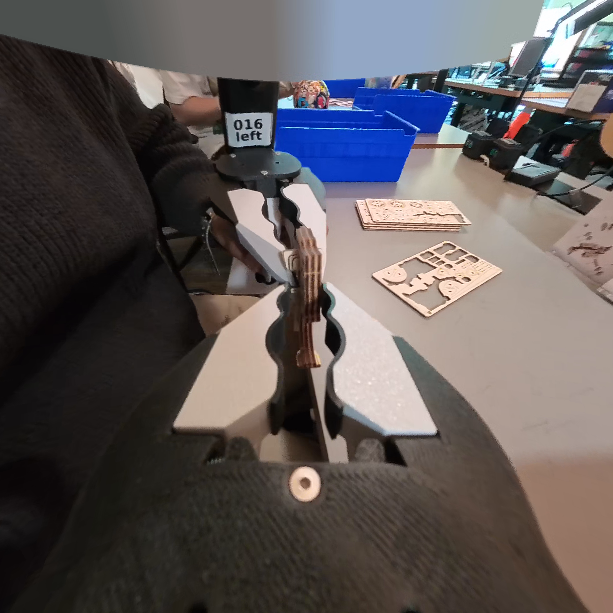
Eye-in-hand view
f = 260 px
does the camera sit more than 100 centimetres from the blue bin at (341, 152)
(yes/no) no
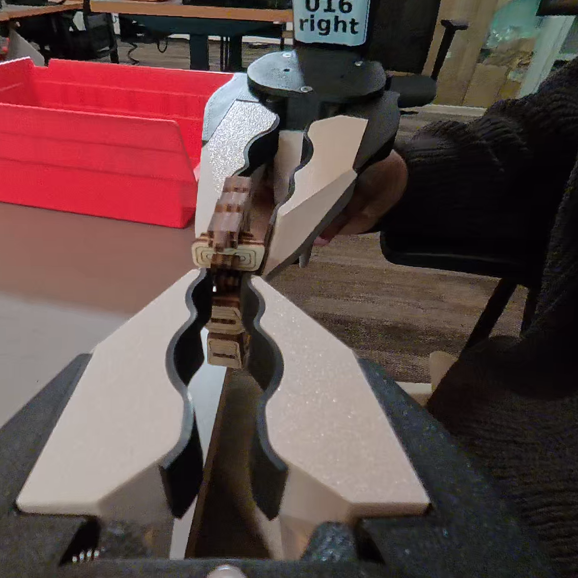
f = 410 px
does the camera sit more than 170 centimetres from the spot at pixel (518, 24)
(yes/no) yes
